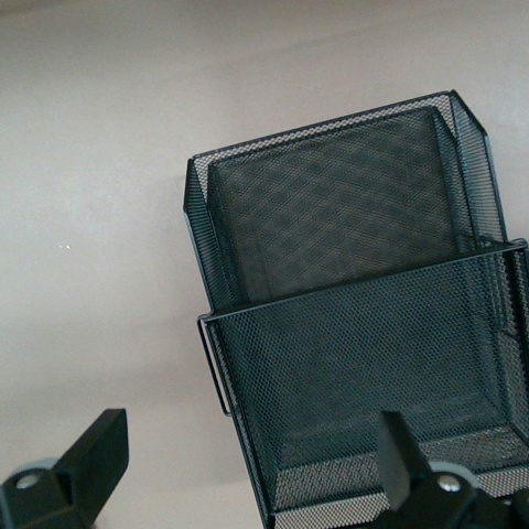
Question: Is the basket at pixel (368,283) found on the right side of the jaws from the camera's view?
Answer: Yes

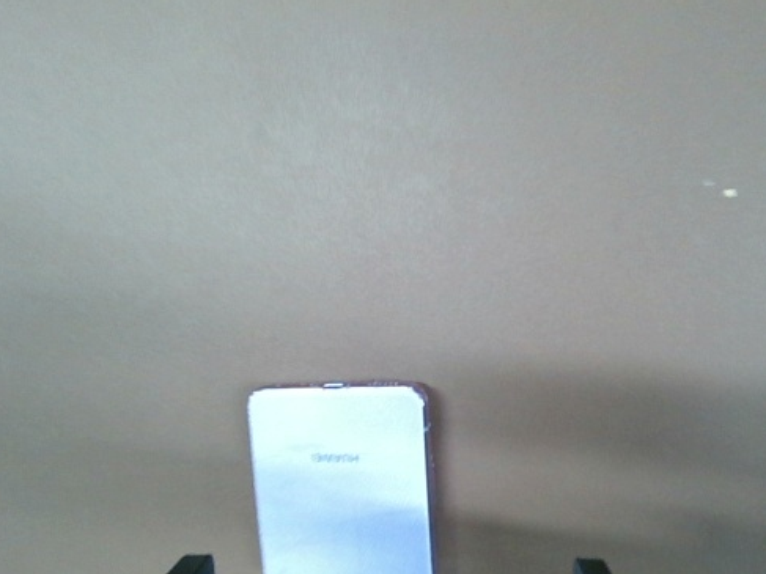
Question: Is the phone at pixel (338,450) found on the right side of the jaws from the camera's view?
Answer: No

